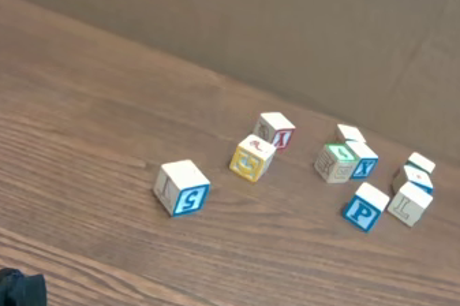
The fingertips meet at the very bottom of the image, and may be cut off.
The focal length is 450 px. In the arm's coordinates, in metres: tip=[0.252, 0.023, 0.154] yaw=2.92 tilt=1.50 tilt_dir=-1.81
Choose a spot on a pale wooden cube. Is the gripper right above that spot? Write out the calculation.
Pale wooden cube: pixel (182, 187)
Where the gripper would land: below the image
Offset right in the image ≈ -0.004 m
Offset up in the image ≈ 0.209 m
Image right, in the arm's axes = (cos(yaw), sin(yaw)) = (cos(2.92), sin(2.92)) = (-0.976, 0.220)
Image up, in the arm's axes = (-sin(yaw), cos(yaw)) = (-0.220, -0.976)
Move = offset right × image right + offset up × image up = -0.004 × (-0.976, 0.220) + 0.209 × (-0.220, -0.976) = (-0.042, -0.205) m
New position = tip + move = (0.252, 0.023) + (-0.042, -0.205) = (0.210, -0.182) m
Length of the move = √((-0.042)² + (-0.205)²) = 0.209 m
Lined up (within 0.02 m)? 0.209 ≥ 0.02, so no
